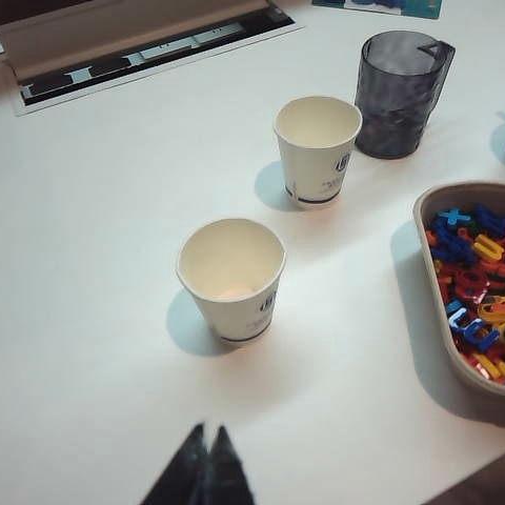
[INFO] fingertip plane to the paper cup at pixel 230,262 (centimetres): 25.9
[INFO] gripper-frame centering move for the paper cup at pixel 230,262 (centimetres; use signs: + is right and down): -1.2, 10.8
